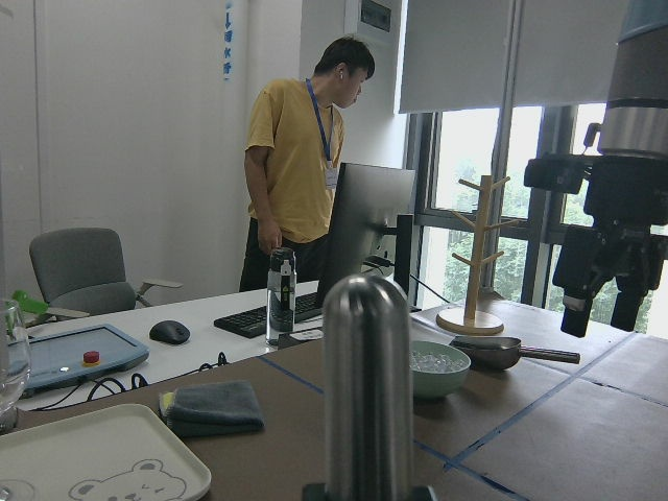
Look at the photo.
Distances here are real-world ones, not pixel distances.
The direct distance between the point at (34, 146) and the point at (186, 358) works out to one hundred sixty-one centimetres.
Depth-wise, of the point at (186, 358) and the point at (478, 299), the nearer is the point at (186, 358).
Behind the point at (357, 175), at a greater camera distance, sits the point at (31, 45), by one hundred one centimetres.
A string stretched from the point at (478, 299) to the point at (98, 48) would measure two hundred five centimetres.
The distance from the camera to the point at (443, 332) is one hundred five centimetres.
